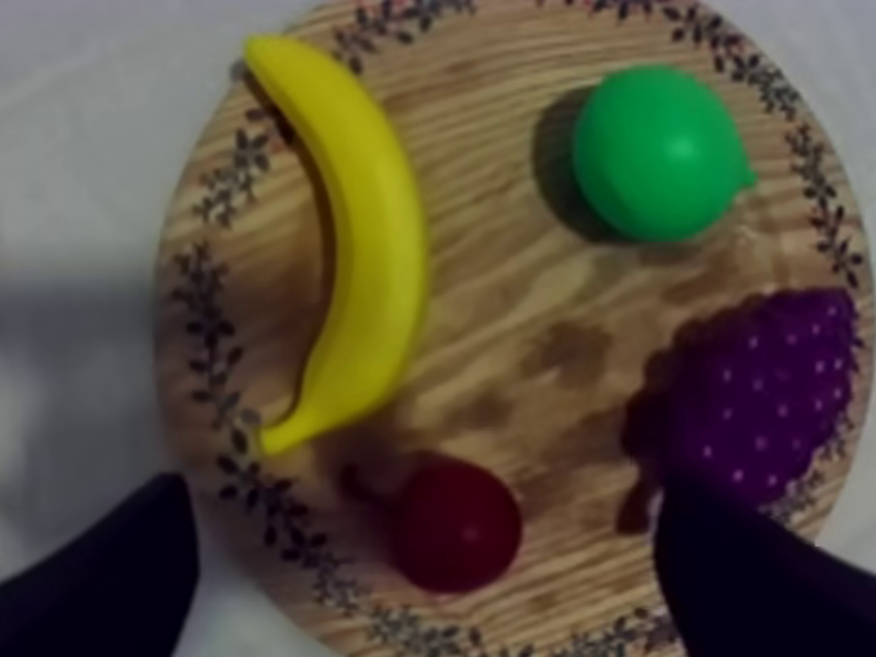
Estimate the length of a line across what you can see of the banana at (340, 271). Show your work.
True span ~ 13.2 cm
Opposite edges: (332, 60), (347, 424)
Span in pixels = sqrt((347 - 332)**2 + (424 - 60)**2) = 364 px
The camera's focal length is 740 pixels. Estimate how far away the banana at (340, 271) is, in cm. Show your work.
Distance from the camera = focal length * true span / span in pixels = 740 * 13.2 / 364 = 26.8 cm
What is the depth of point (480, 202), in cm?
29.6
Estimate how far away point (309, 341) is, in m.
0.28
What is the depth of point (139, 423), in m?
0.28
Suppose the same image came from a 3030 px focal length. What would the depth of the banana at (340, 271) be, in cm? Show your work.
Distance from the camera = focal length * true span / span in pixels = 3030 * 13.2 / 364 = 109.9 cm
